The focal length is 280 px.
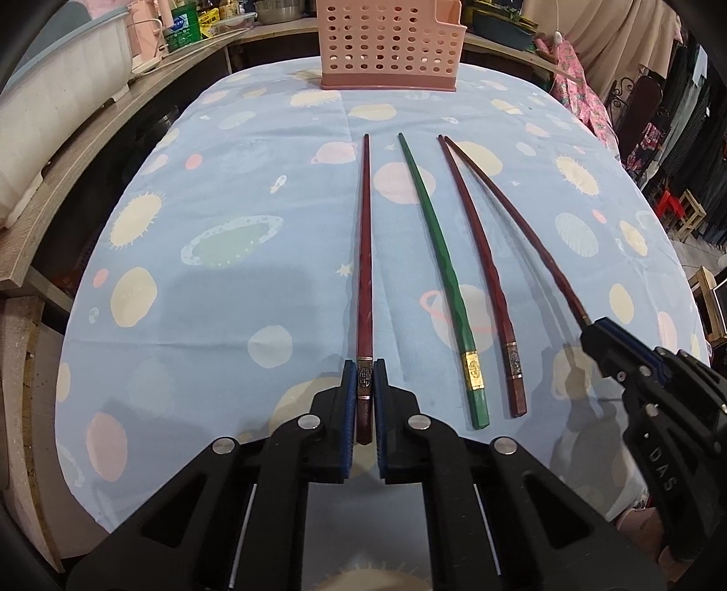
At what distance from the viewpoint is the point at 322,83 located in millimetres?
287

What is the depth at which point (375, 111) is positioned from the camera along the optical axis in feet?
0.820

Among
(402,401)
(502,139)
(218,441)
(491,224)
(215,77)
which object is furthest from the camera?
(215,77)

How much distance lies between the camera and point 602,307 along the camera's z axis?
0.151m

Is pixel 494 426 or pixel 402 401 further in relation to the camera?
pixel 494 426

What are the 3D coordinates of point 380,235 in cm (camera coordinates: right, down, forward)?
(1.0, -3.7, 17.2)

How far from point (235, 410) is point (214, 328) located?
0.048 m

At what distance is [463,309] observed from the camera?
0.482ft

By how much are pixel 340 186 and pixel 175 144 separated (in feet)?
0.761

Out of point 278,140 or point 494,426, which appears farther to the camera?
point 278,140

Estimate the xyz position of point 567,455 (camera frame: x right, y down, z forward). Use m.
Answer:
(0.116, 0.091, 0.107)

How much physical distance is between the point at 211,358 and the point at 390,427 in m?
0.110

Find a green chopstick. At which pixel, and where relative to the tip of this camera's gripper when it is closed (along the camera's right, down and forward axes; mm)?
(442, 254), offset (47, -59, 32)

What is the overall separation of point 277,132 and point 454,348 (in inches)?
9.66

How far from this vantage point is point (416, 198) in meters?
0.188

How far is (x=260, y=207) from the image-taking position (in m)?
0.184

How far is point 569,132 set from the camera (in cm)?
27.8

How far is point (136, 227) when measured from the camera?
0.179 m

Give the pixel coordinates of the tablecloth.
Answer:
(218, 318)

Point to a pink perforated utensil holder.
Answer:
(386, 46)
